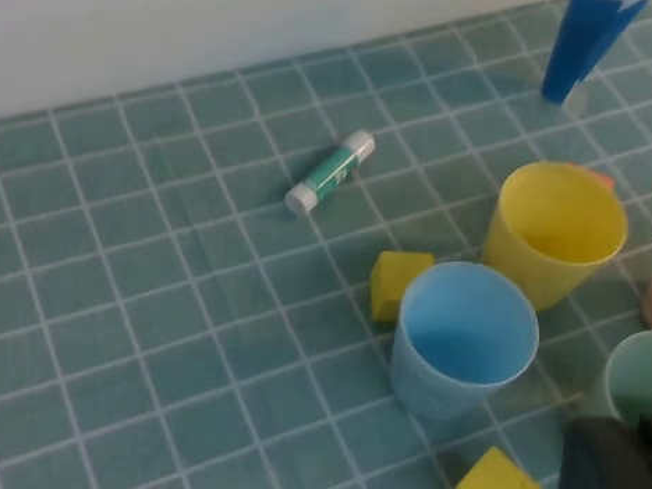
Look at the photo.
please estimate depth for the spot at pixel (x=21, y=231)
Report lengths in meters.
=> 0.561 m
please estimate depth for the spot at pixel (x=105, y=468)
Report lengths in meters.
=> 0.482 m
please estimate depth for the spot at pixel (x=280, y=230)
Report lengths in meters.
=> 0.588 m
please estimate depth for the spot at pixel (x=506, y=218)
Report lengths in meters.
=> 0.514 m
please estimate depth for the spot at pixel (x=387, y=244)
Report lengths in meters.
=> 0.593 m
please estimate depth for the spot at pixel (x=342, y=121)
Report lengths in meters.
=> 0.651 m
